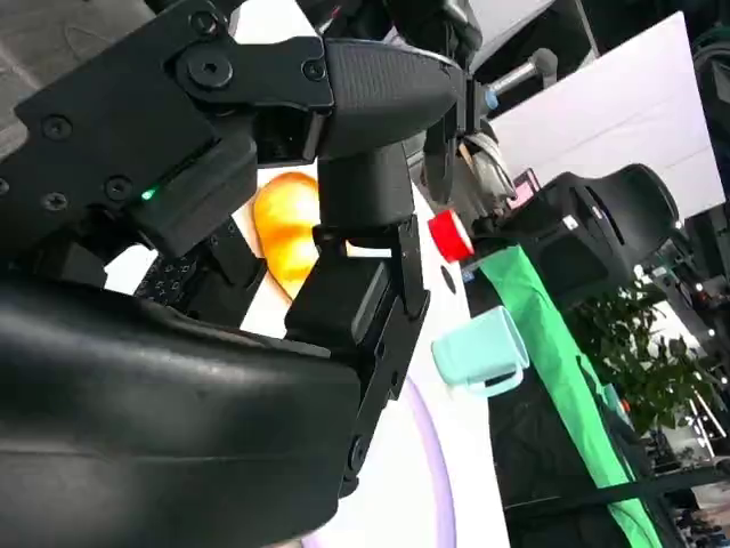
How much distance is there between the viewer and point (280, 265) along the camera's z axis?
0.948 ft

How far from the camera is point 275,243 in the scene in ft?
0.962
